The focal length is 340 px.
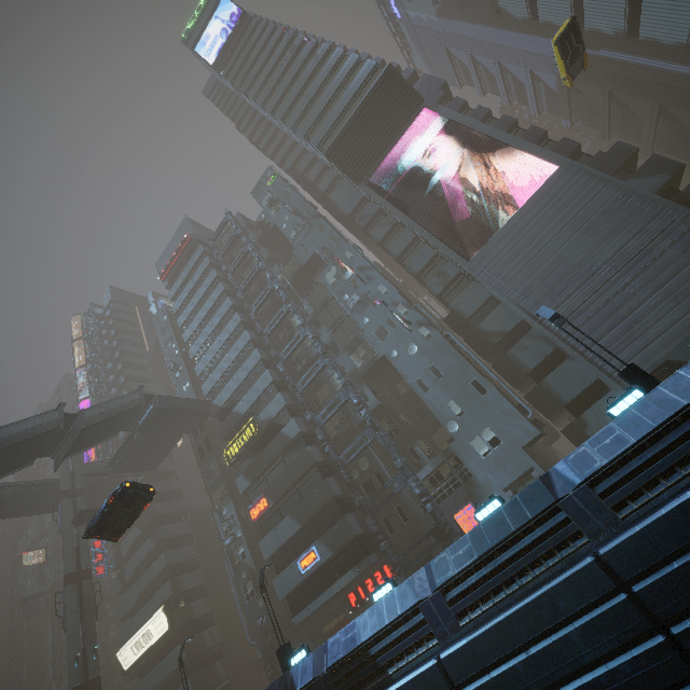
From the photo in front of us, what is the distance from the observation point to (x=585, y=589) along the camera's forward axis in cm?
929

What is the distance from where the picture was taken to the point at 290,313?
3747cm

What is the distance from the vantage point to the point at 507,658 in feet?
33.2

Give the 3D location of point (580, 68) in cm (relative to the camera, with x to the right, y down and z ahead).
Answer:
(1654, -1941, 2422)

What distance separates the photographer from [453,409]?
25.1 meters

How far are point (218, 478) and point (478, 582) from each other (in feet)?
101

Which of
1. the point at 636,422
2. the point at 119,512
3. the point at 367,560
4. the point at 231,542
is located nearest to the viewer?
the point at 636,422

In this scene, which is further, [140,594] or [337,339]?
[140,594]

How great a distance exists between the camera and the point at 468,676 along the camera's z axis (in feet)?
34.1

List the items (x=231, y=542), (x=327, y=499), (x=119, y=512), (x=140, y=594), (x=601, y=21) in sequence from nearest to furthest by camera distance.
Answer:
(x=119, y=512), (x=327, y=499), (x=231, y=542), (x=601, y=21), (x=140, y=594)

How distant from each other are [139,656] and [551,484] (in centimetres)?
4899

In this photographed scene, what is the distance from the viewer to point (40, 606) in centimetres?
5234

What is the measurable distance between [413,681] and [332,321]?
26.4 m

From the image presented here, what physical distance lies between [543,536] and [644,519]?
8.73ft

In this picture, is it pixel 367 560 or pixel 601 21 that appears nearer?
pixel 367 560

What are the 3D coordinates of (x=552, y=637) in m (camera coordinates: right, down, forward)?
(5.71, 8.06, 9.50)

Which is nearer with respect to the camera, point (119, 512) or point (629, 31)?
point (119, 512)

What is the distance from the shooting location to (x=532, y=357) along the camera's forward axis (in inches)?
949

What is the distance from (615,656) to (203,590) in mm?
43598

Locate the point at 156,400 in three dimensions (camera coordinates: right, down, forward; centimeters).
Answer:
(-1846, 545, 3384)

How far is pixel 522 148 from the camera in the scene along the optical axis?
24.8 m

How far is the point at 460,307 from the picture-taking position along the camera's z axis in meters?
27.9

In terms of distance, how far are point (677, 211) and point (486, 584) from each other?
71.0 feet
